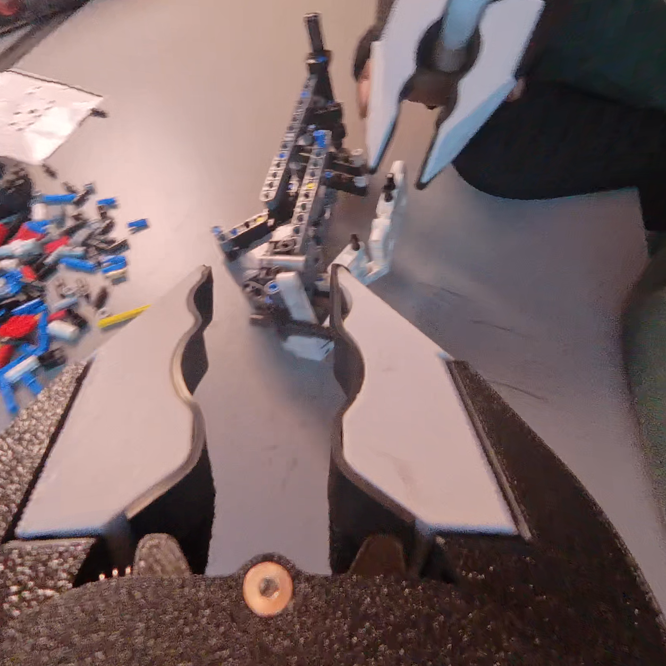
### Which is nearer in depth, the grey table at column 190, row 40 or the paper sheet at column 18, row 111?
The nearer to the camera, of the grey table at column 190, row 40 and the paper sheet at column 18, row 111, is the paper sheet.

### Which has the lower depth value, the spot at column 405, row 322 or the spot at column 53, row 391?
Of the spot at column 53, row 391 and the spot at column 405, row 322, the one nearer the lens is the spot at column 53, row 391.

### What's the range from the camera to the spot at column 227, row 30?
The scene depth at the spot at column 227, row 30 is 0.444m.

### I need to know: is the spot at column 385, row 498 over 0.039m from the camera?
yep

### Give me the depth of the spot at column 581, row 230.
In this image, the depth of the spot at column 581, row 230 is roughly 0.318m.

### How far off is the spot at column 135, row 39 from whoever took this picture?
The z-distance from the camera to the spot at column 135, row 39 is 0.428m.

